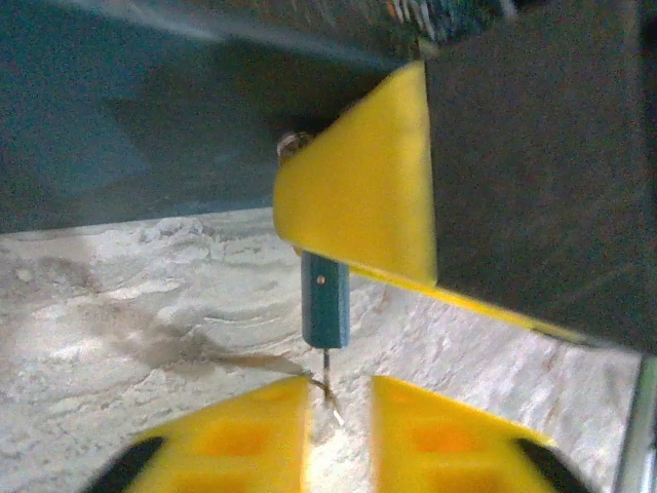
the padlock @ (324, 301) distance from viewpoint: 0.087 meters
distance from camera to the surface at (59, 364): 0.089 meters
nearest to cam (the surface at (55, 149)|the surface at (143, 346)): The surface at (55, 149)
